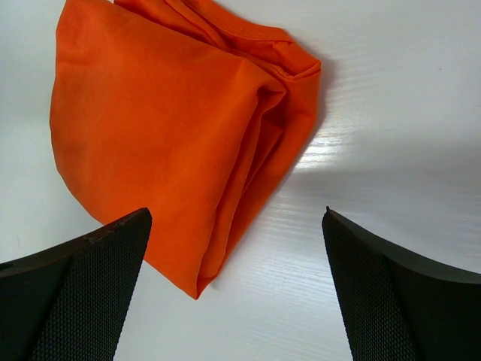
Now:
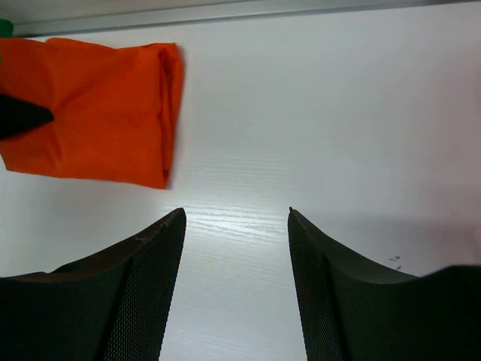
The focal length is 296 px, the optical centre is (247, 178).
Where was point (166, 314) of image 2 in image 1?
on the gripper
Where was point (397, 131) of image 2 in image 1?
out of view
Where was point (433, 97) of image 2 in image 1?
out of view
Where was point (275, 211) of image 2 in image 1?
[310, 164]
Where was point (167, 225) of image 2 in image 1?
on the gripper
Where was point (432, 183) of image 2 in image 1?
out of view
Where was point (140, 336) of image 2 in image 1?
on the gripper
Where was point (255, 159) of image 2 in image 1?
hidden
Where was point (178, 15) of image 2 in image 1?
out of view
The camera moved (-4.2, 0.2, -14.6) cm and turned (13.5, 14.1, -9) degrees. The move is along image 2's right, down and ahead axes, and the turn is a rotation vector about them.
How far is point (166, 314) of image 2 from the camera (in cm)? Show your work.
In image 1: it moves with the camera, so can't triangulate
Depth by eye ≈ 11.7 cm
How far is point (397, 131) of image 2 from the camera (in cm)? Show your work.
In image 1: out of view, so can't triangulate
Depth by eye ≈ 32.2 cm
